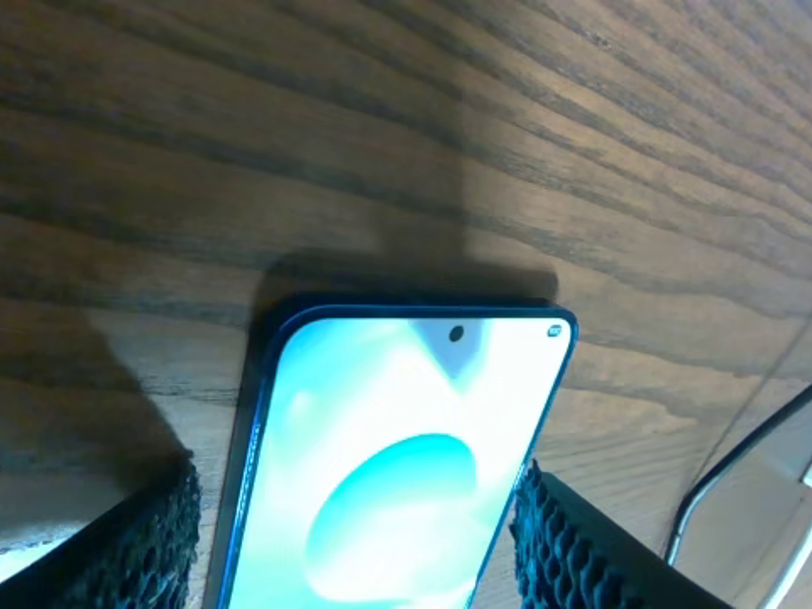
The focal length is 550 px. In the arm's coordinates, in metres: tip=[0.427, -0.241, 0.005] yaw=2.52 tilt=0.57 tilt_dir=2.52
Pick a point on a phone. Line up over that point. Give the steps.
Phone: at (405, 396)
Where the gripper would land: (328, 470)
Error right in the image ~ 0.016 m
Error up in the image ~ 0.012 m
Image right, in the arm's axes = (cos(yaw), sin(yaw)) = (cos(2.52), sin(2.52)) = (-0.813, 0.582)
Image up, in the arm's axes = (-sin(yaw), cos(yaw)) = (-0.582, -0.813)
Move = error right * image right + error up * image up = 0.016 * (-0.813, 0.582) + 0.012 * (-0.582, -0.813) = (-0.020, 0.000) m
Goal = tip + move = (0.427, -0.241) + (-0.020, 0.000) = (0.407, -0.241) m
Distance to move = sqrt((-0.020)**2 + 0.000**2) = 0.02000 m
Lined up to begin with (within 0.02 m)? 0.02000 >= 0.02, so no
